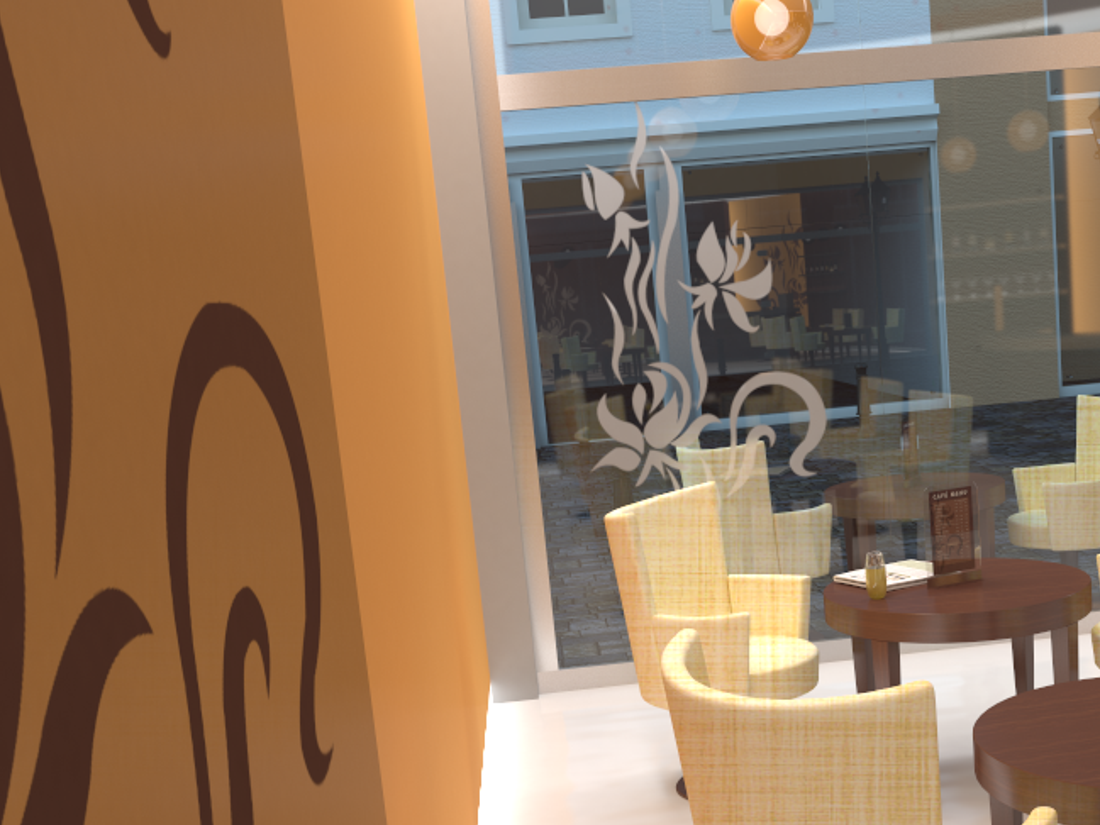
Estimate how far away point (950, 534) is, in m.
4.919
